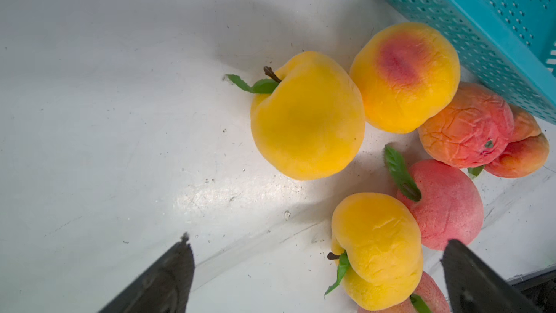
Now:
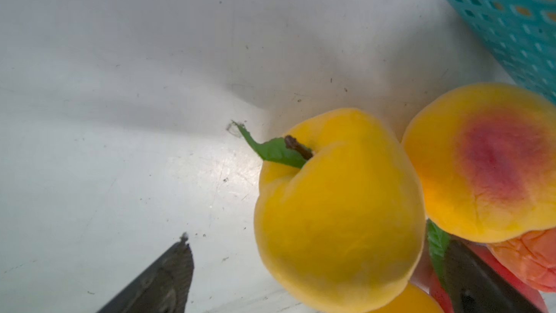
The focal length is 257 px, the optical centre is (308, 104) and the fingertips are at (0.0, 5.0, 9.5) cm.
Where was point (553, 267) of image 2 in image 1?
[462, 141]
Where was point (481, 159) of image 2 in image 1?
[391, 64]
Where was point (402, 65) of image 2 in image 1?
[340, 28]
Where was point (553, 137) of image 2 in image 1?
[429, 42]
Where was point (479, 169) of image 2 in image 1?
[390, 70]
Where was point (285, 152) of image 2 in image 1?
[264, 82]
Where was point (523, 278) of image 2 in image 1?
[449, 160]
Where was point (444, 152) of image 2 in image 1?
[370, 68]
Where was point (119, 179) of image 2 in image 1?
[143, 139]
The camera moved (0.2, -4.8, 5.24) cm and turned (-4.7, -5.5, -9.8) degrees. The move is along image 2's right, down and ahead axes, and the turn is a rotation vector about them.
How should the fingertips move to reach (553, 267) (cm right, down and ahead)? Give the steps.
In image 1: (462, 141)
Lens distortion: small
Corrected for the turn = (462, 141) rotated by (4.7, 5.5, 9.8) degrees = (488, 150)
Parallax in y = 150 - 267 = -117 px
Pixels from centre = 150 - 104 = 46 px
Depth = (focal length · move down - pixels from centre · move ahead) / parallax = (257 · (-4.8) - 46 · 5.24) / (-117) = (-1233.6 - 241.04) / (-117) = -1474.64 / (-117) = 12.6 cm
Right of the camera ≈ 12.0 cm
Down from the camera ≈ 7.5 cm
Offset = (right, down, depth) - fingertips = (12.0, 7.5, 12.6) - (0.0, 5.0, 9.5) = (12.0, 2.5, 3.1) cm
Would closing now pinch that exact spot? no
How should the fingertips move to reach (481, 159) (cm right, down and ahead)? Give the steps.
In image 1: (391, 64)
Lens distortion: small, but non-square pixels can throw off triangulation
Depth ≈ 10.6 cm
Right of the camera ≈ 7.1 cm
Down from the camera ≈ 2.1 cm
Offset = (right, down, depth) - fingertips = (7.1, 2.1, 10.6) - (0.0, 5.0, 9.5) = (7.1, -2.9, 1.1) cm
Would closing now pinch that exact spot? no
